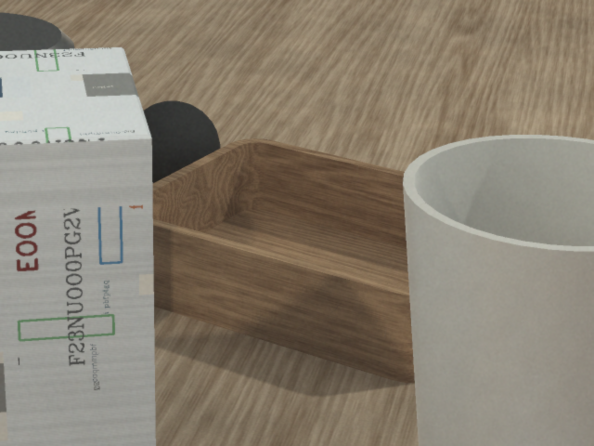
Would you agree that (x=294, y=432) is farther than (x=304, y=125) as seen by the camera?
No

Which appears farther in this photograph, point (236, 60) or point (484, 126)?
point (236, 60)

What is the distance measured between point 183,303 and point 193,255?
21 mm

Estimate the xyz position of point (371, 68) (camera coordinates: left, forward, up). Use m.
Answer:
(-0.042, 0.880, 0.088)

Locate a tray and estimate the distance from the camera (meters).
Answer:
(298, 224), 0.666 meters

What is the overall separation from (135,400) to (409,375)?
0.191m

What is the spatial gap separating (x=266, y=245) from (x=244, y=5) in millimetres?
381

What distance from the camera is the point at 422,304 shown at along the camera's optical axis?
1.353 feet

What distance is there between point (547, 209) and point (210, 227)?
0.231m

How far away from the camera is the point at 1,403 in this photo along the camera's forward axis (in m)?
0.366

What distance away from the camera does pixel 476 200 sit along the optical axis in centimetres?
45.0

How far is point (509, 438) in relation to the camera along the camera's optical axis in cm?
40.7

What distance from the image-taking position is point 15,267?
13.88 inches

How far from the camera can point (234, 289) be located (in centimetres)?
57.3

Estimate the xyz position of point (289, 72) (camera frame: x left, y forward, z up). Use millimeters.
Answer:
(4, 870, 84)

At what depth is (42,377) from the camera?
14.37 inches

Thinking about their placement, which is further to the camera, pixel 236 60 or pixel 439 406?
pixel 236 60

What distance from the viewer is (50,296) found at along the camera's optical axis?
14.06 inches
